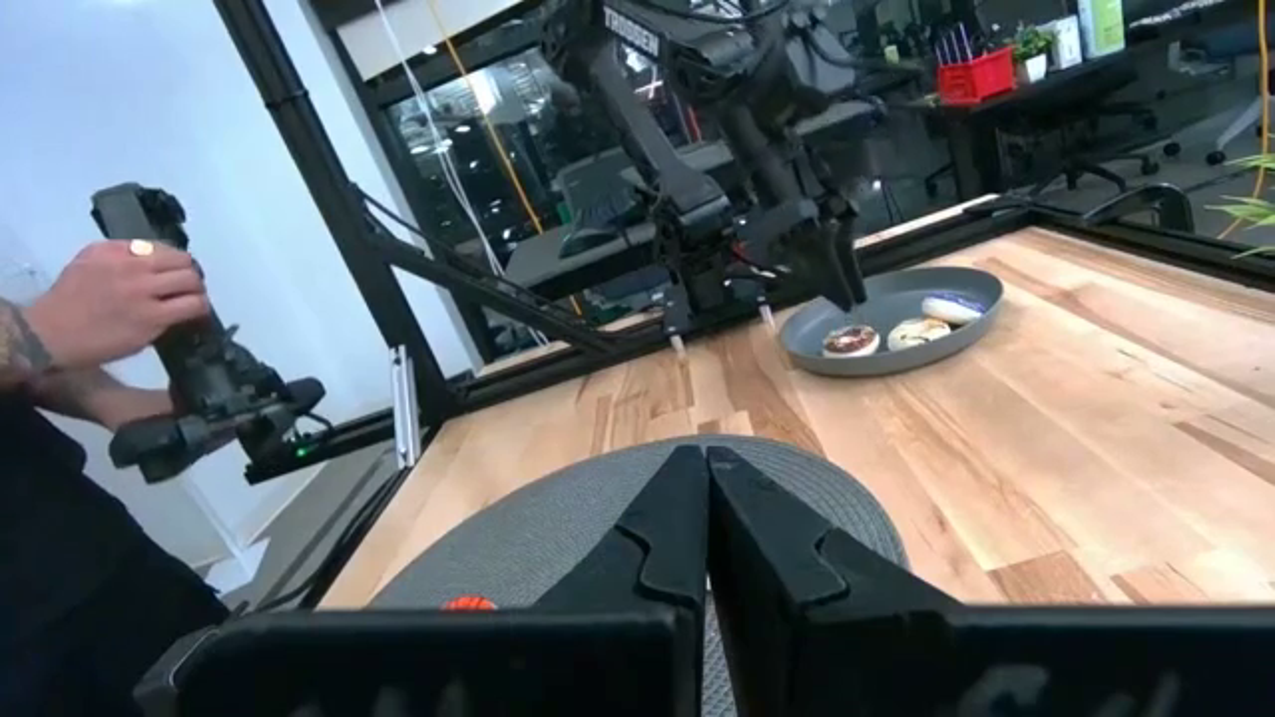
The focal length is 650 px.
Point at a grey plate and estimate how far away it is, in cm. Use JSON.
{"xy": [901, 289], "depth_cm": 64.7}
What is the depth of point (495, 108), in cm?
365.7
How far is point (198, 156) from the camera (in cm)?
275.2
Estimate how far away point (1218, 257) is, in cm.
48.1
